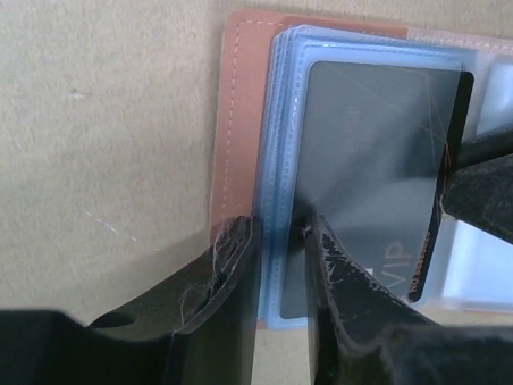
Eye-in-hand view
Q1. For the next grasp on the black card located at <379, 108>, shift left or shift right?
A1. Right.

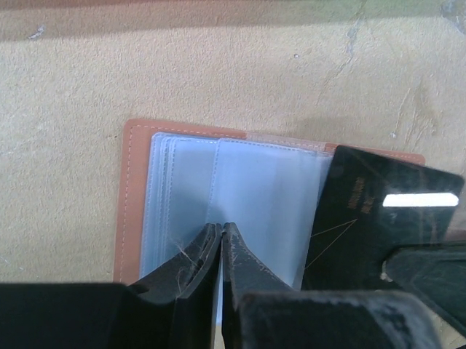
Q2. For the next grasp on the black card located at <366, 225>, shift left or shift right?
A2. Right.

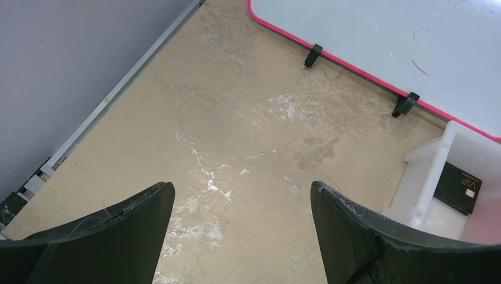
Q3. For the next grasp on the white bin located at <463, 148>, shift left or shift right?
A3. Right.

